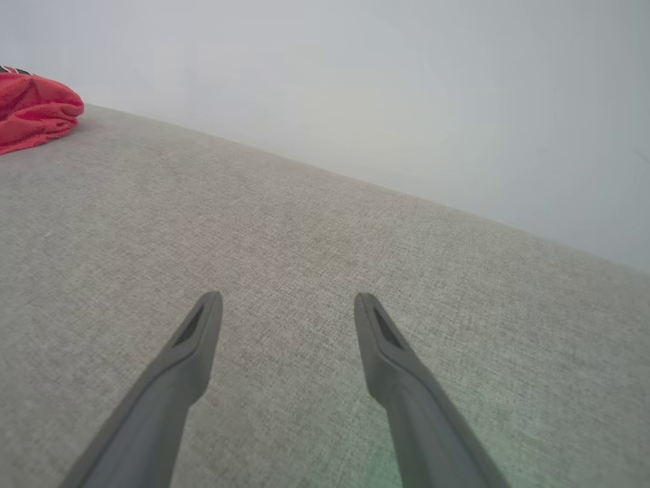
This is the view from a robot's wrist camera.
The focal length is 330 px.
As for the pale wall at (393, 82) and pixel (339, 391), the farther away is the pale wall at (393, 82).
From where the picture was taken, pixel (291, 280) is about 15cm away.
The 3D distance between pixel (41, 204) and the pale wall at (393, 82) comes to 35cm.
Judging by eye, pixel (617, 203) is 35cm from the camera.
Measured in 3D, the distance from pixel (617, 203) to pixel (215, 181) is 38cm.
Of pixel (215, 181) and pixel (391, 131), the shallower in depth is pixel (215, 181).
In terms of distance to the camera, between pixel (298, 265) and pixel (41, 204) the larger belongs to pixel (41, 204).
